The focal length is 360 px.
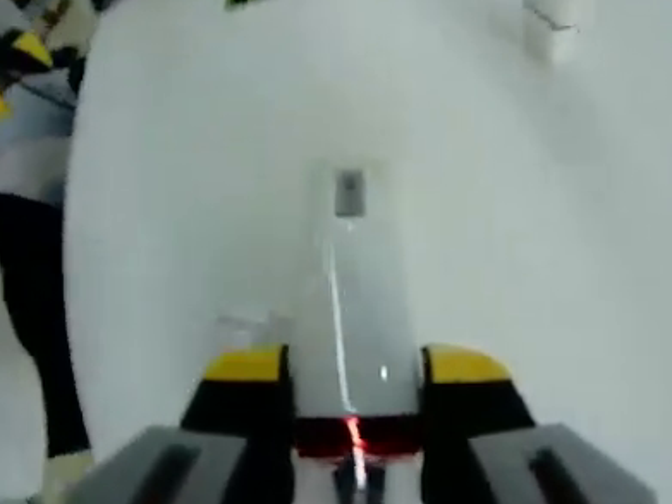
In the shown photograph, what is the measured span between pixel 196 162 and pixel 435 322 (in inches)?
5.01

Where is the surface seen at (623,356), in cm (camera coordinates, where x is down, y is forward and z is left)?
(5.8, 12.6, -13.3)

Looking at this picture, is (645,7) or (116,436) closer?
(116,436)

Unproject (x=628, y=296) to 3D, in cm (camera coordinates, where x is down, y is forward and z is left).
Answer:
(2.9, 13.2, -13.9)

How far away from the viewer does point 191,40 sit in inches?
6.89

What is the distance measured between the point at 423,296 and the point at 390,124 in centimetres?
7.8

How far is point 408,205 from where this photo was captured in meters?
0.148

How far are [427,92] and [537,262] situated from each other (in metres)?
0.096

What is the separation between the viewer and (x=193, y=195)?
0.507ft

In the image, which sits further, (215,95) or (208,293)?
(215,95)

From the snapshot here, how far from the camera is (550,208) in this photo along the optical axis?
0.470 ft

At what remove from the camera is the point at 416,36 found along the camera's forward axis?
0.166 meters

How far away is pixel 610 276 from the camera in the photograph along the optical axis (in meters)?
0.135

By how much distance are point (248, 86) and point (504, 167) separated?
132 mm

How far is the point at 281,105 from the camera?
16.1 centimetres

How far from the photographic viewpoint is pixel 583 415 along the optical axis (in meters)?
0.123

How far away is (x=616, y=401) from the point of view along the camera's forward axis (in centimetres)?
12.2

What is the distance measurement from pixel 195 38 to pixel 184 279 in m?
0.141

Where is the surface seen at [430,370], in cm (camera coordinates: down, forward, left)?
(3.5, 9.7, -2.6)

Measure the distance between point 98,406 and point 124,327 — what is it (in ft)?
0.154
